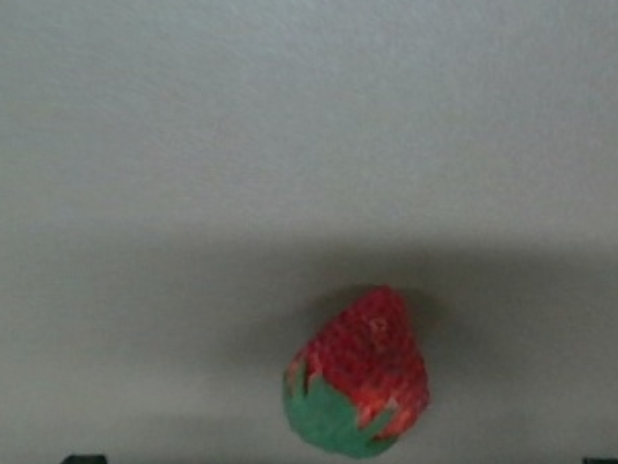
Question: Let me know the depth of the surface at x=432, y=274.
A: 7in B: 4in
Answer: A

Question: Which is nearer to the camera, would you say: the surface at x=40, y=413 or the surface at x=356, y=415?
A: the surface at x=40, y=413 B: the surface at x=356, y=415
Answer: B

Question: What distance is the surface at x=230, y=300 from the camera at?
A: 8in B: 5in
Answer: A

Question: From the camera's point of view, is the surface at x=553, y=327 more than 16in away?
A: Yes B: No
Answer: B

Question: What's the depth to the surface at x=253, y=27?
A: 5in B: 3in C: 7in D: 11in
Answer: C

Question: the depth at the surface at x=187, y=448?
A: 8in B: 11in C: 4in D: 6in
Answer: A

